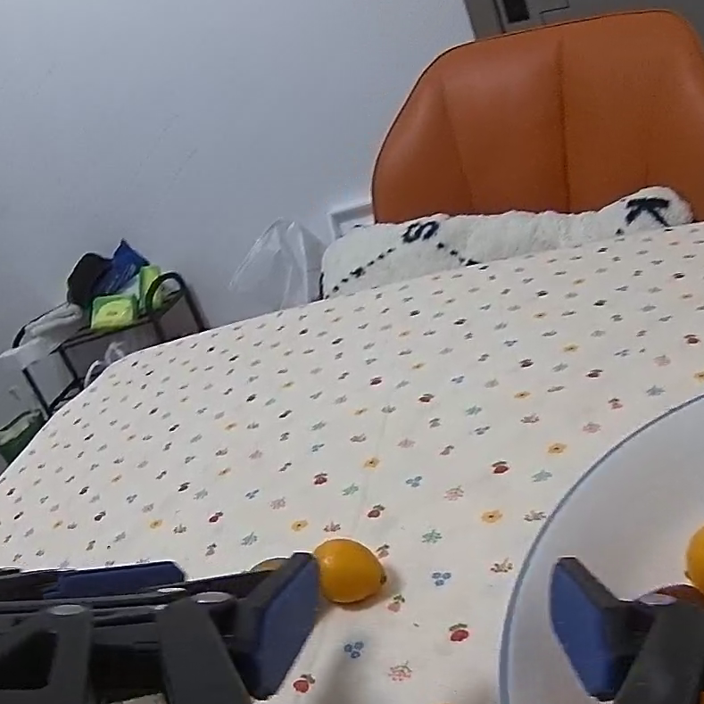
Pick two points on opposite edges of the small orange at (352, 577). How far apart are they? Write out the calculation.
True span ≈ 2.5 cm
Opposite edges: (344, 538), (359, 604)
Span in pixels = √((359 - 344)² + (604 - 538)²) = 68 px
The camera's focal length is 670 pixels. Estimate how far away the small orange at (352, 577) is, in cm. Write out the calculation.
Distance from the camera = focal length · true span / span in pixels = 670 · 2.5 / 68 = 24.6 cm
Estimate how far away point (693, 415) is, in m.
0.216
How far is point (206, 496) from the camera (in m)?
0.334
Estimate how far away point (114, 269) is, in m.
1.777
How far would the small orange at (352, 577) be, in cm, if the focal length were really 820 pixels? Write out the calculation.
Distance from the camera = focal length · true span / span in pixels = 820 · 2.5 / 68 = 30.1 cm
